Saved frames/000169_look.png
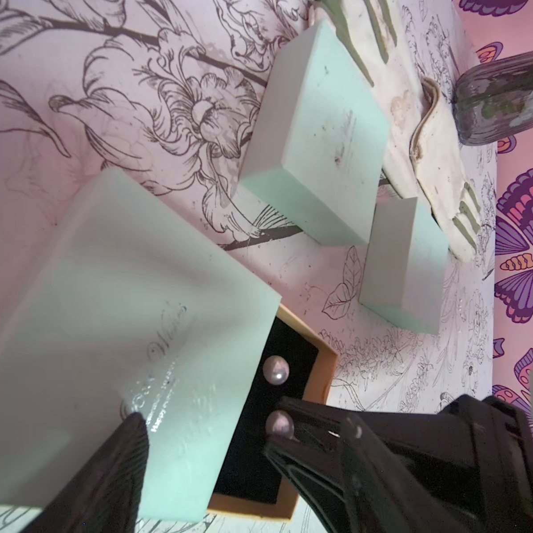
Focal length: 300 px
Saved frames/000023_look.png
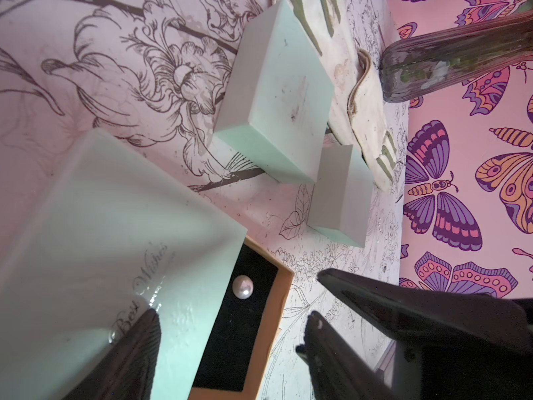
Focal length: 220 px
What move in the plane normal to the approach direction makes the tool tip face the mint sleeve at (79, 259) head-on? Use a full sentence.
Relative to where the gripper currently aims, the mint sleeve at (79, 259) lies 0.053 m to the left and 0.035 m up.
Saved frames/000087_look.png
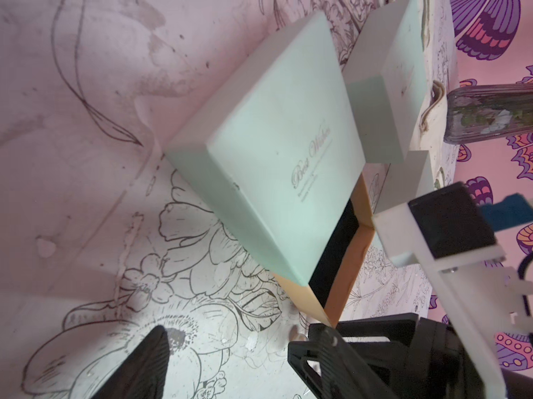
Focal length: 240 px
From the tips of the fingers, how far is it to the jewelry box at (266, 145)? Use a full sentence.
Right now, the jewelry box at (266, 145) is 0.074 m from the gripper tips.
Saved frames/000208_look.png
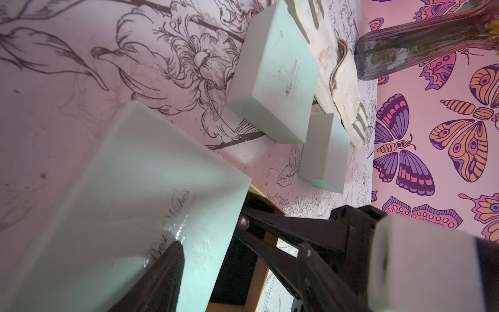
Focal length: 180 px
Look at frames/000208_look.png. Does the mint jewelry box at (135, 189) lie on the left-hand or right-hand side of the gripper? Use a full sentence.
Measured against the claw, the mint jewelry box at (135, 189) lies left.
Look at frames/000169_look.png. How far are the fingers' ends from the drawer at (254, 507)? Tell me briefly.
Distance from the fingertips to the drawer at (254, 507): 0.082 m.
